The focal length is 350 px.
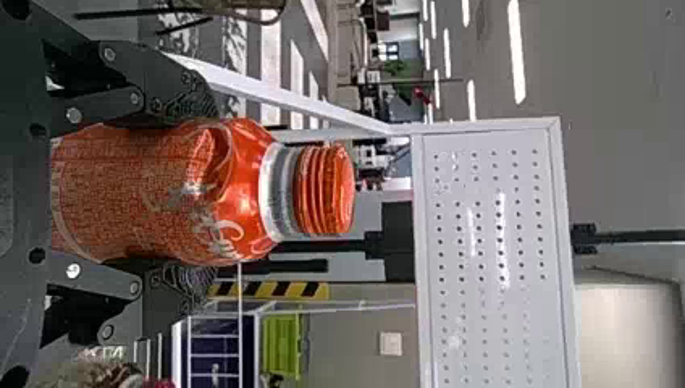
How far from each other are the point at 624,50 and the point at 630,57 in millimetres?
89

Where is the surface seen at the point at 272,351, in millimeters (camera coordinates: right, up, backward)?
(-361, -815, -1786)

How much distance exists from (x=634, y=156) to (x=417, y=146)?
2575 mm

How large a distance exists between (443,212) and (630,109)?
2.67 m

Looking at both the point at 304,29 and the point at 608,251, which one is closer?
the point at 608,251

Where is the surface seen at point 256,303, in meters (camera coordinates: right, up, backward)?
(-0.500, -0.639, -2.018)

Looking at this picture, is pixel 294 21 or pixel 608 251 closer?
pixel 608 251

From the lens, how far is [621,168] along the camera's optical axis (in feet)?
7.82

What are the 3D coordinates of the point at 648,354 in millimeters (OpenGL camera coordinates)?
(1602, -850, -1817)

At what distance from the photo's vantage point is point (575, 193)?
9.301 ft

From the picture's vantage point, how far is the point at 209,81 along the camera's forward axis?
27.9 cm

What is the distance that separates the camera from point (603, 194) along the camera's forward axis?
2532 millimetres

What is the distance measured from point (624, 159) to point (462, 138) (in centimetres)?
259.6

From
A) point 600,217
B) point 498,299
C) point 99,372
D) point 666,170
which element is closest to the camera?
point 99,372

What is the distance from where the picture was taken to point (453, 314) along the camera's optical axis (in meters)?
0.45

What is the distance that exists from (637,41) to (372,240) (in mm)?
2405

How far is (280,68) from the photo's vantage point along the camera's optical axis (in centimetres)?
385.5

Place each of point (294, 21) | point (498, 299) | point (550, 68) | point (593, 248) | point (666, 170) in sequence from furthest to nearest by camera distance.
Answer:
1. point (294, 21)
2. point (550, 68)
3. point (666, 170)
4. point (593, 248)
5. point (498, 299)

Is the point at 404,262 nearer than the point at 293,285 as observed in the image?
Yes

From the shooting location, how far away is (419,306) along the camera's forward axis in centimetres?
45.2

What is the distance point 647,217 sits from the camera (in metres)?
2.16

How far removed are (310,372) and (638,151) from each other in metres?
2.51

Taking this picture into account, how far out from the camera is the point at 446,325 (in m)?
0.45
